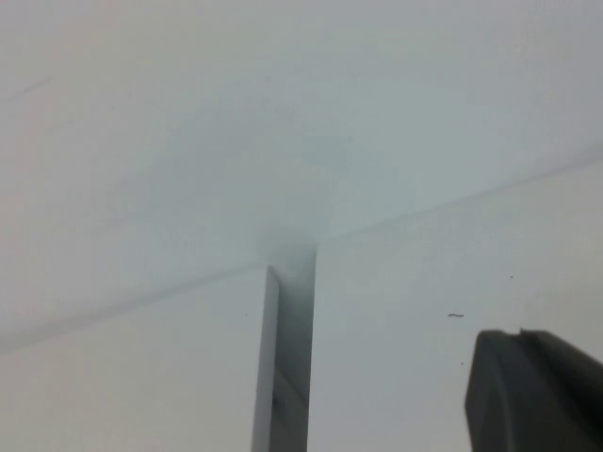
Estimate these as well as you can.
Could you work out the distance between the surface at (126, 331) and the surface at (36, 255) in mm? Number only. 143
Could you work out the distance between the surface at (425, 164) and the surface at (455, 401) in mm? Number only. 249
Could you work out the distance between the surface at (292, 248) and the surface at (531, 328) in mm? Number only. 289
